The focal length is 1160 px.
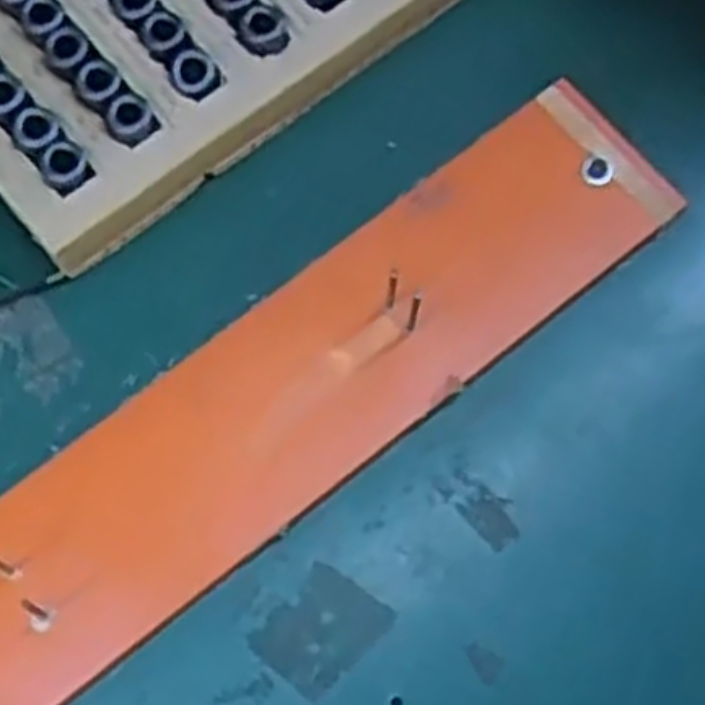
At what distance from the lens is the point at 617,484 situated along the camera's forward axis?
0.434 meters

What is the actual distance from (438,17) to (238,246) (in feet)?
0.429

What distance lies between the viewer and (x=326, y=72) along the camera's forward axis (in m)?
0.462

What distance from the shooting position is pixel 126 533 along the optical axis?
0.406 meters

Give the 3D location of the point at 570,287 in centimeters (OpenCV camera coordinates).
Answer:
(8.3, -2.5, 44.9)

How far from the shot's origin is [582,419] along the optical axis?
17.29 inches

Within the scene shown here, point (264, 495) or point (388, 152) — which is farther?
point (388, 152)

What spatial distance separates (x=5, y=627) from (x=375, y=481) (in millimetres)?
140

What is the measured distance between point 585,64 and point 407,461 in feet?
0.599

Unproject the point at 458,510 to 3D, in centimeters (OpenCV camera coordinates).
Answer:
(3.9, 5.8, 42.5)

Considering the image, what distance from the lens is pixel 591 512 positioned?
0.431 meters

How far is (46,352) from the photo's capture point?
0.438 m

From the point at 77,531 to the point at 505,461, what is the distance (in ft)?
0.515

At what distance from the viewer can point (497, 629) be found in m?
0.416

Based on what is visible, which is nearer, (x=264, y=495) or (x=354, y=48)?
(x=264, y=495)

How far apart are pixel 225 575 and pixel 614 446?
0.501 feet

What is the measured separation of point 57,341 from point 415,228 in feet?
0.468

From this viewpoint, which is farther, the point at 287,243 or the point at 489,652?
the point at 287,243

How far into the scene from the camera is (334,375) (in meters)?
0.428

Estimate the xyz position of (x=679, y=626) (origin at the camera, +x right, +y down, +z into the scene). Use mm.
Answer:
(119, 99, 422)

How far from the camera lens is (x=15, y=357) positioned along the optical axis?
17.17 inches
